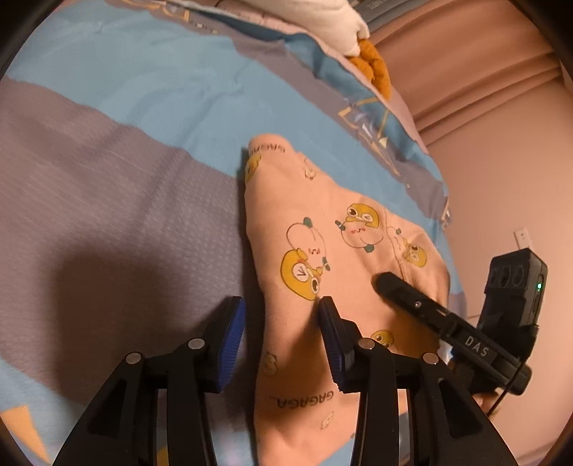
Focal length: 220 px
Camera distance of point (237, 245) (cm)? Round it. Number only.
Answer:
13
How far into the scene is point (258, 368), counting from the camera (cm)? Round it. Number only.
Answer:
11
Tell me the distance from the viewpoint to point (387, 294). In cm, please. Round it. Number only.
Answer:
15
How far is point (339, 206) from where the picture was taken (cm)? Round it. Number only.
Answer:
17
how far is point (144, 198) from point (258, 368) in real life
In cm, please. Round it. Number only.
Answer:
12
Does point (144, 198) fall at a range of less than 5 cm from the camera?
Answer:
No
